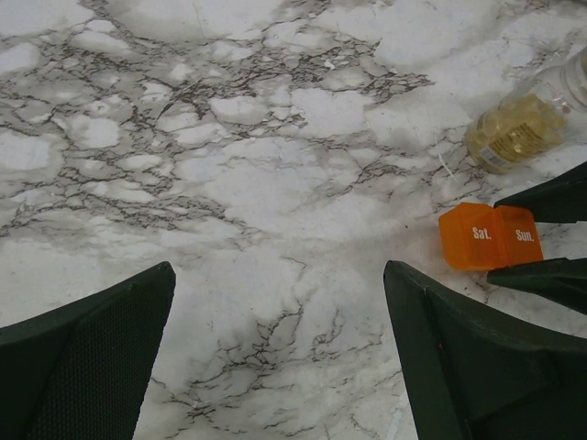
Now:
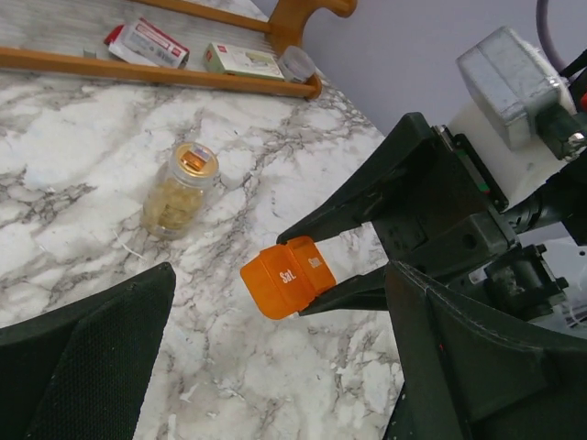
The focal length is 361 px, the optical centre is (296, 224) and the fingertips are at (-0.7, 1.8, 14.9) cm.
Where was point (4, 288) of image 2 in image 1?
[328, 148]
